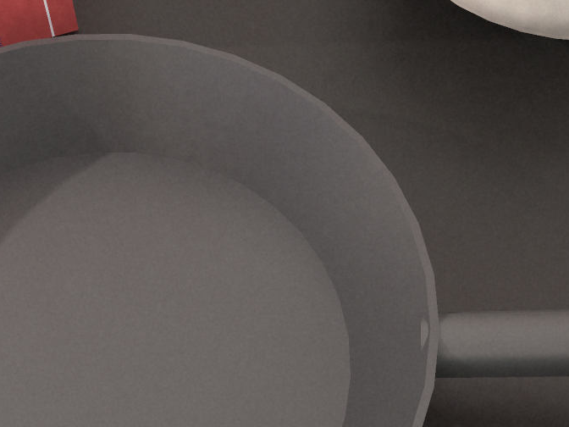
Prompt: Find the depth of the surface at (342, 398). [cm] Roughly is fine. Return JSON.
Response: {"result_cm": 40}

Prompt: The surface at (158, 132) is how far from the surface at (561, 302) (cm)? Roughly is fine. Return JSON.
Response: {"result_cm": 17}

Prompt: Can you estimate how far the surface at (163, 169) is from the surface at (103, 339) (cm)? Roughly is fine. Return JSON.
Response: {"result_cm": 8}

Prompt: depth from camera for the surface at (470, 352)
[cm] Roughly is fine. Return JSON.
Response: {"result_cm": 36}

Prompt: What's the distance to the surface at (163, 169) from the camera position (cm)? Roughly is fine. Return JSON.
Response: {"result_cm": 45}

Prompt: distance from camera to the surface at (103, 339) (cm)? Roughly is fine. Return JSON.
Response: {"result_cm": 41}

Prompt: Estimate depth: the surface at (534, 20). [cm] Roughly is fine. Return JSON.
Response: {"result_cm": 44}

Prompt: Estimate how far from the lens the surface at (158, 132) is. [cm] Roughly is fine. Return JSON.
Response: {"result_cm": 45}

